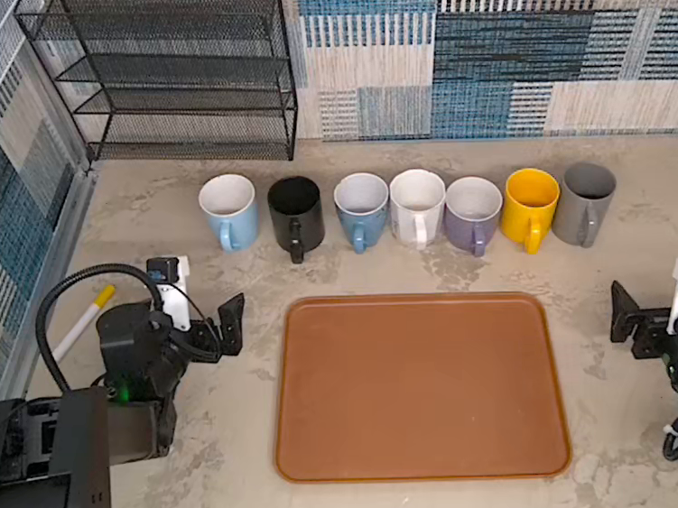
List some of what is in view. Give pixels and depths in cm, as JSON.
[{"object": "grey mug", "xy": [588, 189], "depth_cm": 101.6}, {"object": "black mug", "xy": [295, 207], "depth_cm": 102.6}, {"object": "yellow mug", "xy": [531, 195], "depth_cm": 107.7}, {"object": "purple mug", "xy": [472, 207], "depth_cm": 110.2}, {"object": "white faceted mug", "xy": [418, 197], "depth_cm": 105.9}, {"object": "blue patterned mug", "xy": [361, 199], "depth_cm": 106.3}]
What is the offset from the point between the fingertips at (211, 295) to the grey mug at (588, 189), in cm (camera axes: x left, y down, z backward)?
-54.1, -15.0, -6.8
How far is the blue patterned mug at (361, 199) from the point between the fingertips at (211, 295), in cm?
26.9
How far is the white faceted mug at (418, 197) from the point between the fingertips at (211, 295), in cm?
34.1
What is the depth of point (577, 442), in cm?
89.0
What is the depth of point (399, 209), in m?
1.01
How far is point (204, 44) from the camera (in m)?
1.12
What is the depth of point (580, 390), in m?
0.94
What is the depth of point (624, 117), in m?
1.25
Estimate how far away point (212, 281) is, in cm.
105.7
